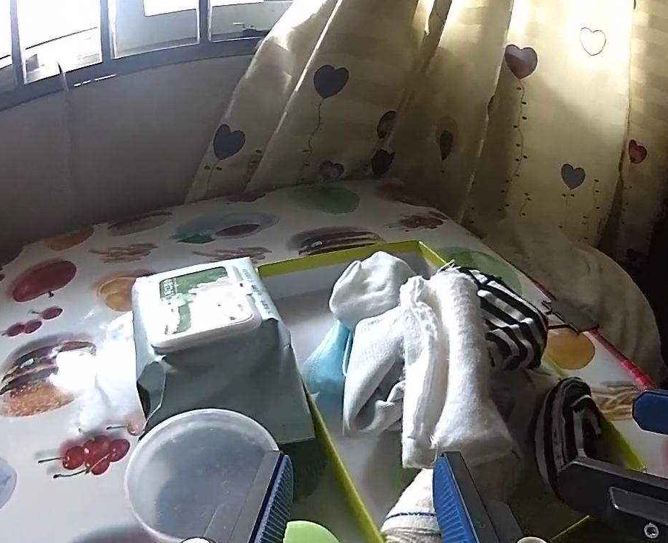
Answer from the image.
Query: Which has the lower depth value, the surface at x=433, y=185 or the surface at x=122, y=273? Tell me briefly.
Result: The surface at x=122, y=273 is the nearer one.
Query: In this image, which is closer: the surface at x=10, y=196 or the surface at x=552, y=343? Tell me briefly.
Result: Closer: the surface at x=552, y=343
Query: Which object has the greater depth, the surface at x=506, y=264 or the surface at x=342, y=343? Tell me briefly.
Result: The surface at x=506, y=264.
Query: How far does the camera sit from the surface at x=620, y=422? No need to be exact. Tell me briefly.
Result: Close to 25 centimeters.
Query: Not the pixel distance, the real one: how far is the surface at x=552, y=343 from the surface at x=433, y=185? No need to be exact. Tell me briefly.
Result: The distance is about 45 centimeters.
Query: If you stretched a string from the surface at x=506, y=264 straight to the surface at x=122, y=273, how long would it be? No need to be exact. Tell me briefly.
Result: Roughly 40 centimeters in a straight line.
